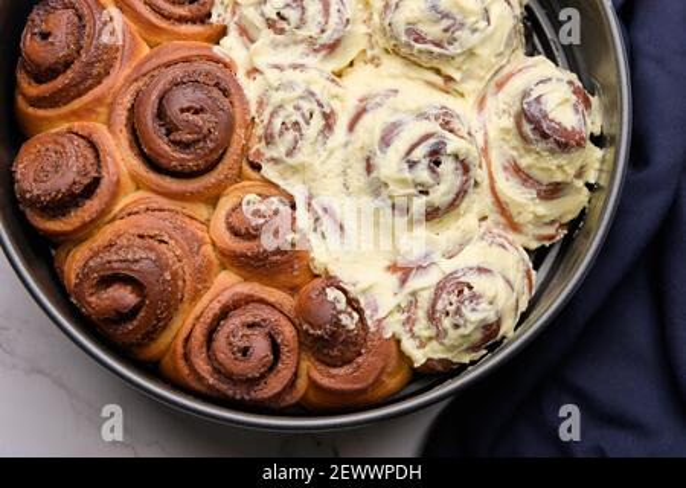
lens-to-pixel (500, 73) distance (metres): 0.662
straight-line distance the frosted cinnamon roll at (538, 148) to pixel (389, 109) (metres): 0.062
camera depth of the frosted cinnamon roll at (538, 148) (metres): 0.646
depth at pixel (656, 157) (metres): 0.699
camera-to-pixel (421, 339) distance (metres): 0.649
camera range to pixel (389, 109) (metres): 0.645
